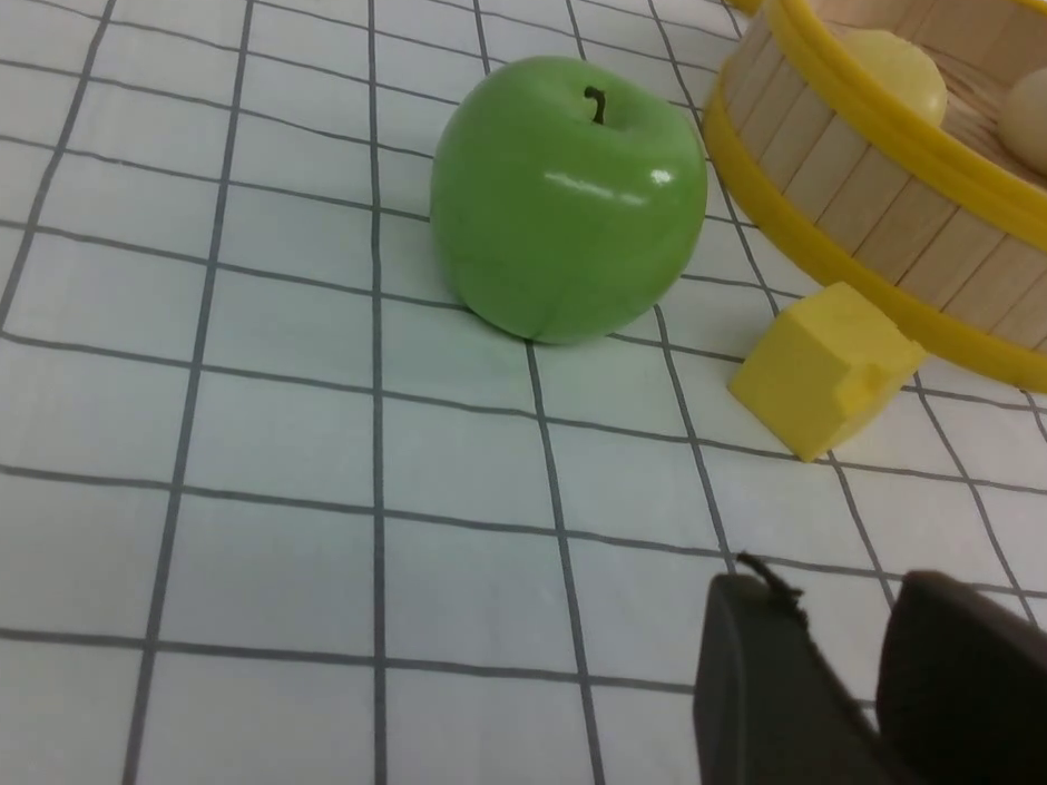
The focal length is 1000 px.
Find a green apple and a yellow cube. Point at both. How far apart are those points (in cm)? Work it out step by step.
Green apple: pixel (568, 163), depth ≈ 26.2 cm
Yellow cube: pixel (831, 363), depth ≈ 28.7 cm
Gap across the image ≈ 9.3 cm
Depth gap = 28.7 − 26.2 = 2.5 cm
Total distance = √(gap across the image² + depth gap²) = √(9.3² + 2.5²) = 9.6 cm
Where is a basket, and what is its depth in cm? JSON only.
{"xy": [890, 198], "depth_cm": 34.4}
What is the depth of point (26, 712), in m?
0.19
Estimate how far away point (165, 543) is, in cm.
22.3
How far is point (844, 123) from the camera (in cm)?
34.8
